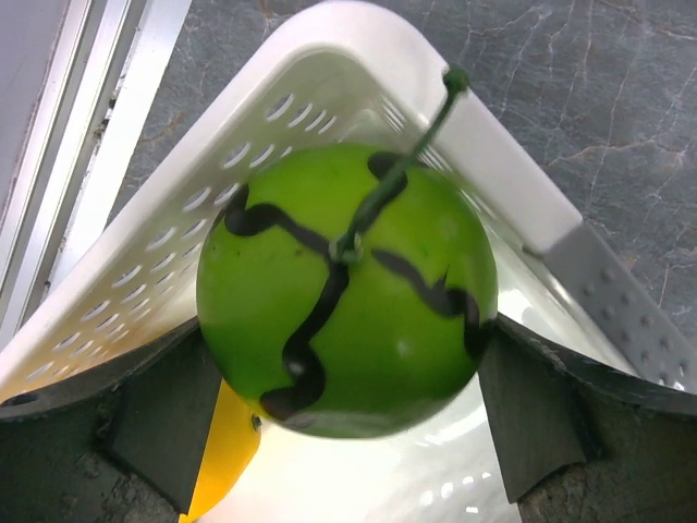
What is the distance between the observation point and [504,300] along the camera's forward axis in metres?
0.164

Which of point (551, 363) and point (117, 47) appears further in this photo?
point (117, 47)

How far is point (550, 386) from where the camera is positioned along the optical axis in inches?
3.54

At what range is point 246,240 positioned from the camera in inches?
3.85

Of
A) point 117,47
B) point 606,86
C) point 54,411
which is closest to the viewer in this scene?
point 54,411

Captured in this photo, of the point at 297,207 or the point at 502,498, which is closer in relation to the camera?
the point at 297,207

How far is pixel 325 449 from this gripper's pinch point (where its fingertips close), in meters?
0.083

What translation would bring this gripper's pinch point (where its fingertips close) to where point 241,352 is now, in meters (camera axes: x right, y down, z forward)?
(-0.025, 0.003, -0.048)

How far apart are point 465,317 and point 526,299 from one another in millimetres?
72

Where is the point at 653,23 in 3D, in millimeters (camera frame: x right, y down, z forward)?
(98, -78, 138)

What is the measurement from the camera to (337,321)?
3.73 inches

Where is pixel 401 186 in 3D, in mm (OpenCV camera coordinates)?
(11, -17, 99)

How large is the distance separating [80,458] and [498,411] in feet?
0.335

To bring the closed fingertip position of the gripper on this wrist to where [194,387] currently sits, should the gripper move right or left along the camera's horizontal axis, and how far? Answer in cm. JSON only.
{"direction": "left", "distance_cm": 4.2}

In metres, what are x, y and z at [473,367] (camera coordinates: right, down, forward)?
(0.030, 0.027, 0.109)

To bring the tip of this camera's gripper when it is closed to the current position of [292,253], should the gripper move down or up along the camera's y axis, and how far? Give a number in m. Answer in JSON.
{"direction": "up", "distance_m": 0.021}

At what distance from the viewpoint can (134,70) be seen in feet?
0.599

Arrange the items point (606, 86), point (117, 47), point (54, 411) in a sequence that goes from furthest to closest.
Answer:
point (117, 47), point (606, 86), point (54, 411)

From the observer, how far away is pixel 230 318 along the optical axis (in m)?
0.100

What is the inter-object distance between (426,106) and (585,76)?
8.7 centimetres

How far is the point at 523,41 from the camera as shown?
0.144 m

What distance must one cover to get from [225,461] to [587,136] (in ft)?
0.587

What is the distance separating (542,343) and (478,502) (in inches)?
4.96

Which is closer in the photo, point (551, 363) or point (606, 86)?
point (551, 363)

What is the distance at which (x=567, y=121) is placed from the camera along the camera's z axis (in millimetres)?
149

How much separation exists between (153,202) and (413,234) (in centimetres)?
6.2

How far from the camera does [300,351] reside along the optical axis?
3.81 inches
